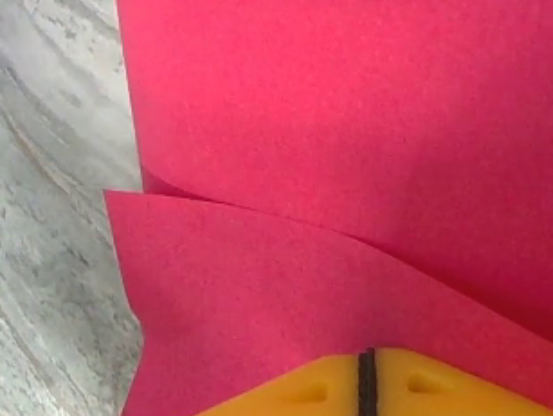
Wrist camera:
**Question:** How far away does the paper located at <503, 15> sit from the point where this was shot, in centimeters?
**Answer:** 6.6cm

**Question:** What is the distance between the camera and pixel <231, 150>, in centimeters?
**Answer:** 10.2cm

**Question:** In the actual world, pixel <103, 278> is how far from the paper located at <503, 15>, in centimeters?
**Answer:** 10.2cm

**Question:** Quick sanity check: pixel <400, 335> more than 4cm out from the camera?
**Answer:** Yes

